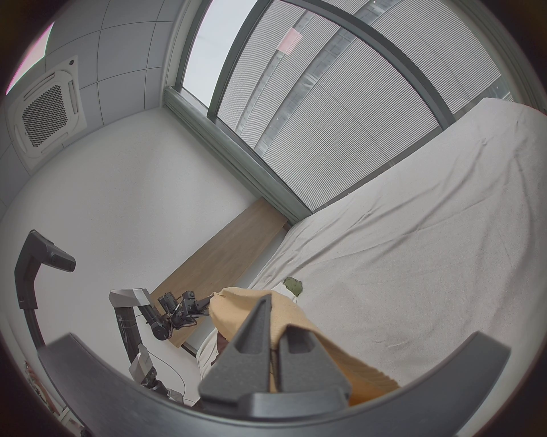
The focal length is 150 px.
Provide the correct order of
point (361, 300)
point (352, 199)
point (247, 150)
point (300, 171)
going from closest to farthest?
1. point (361, 300)
2. point (352, 199)
3. point (300, 171)
4. point (247, 150)

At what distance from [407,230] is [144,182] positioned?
180.6cm

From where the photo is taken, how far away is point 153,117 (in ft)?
4.467

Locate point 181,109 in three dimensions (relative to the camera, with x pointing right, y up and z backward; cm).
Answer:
(-109.9, 132.1, -134.2)

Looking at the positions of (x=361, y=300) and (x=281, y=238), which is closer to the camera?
(x=361, y=300)

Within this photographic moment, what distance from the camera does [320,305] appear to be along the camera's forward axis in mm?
432

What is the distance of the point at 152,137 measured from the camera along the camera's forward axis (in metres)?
1.269

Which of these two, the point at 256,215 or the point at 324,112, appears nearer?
the point at 324,112

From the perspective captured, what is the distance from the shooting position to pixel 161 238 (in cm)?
100.7

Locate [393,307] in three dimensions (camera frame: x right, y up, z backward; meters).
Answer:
(0.267, -0.196, -0.241)

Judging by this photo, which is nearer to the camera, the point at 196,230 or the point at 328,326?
the point at 328,326

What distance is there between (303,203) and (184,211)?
1.144 meters

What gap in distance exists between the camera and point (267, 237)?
55.14 inches

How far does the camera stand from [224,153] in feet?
4.746

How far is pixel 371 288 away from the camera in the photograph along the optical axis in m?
0.330

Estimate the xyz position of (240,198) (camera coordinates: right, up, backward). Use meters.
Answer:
(-0.353, 0.223, -1.553)

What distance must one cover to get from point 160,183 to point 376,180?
1.763m

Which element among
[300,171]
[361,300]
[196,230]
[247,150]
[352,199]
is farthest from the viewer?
[247,150]

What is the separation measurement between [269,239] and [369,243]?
100.9 cm

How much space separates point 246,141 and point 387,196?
1.414 metres

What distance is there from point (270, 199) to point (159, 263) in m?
1.163

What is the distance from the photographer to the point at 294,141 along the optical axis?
1.199 meters

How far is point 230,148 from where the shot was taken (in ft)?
4.524
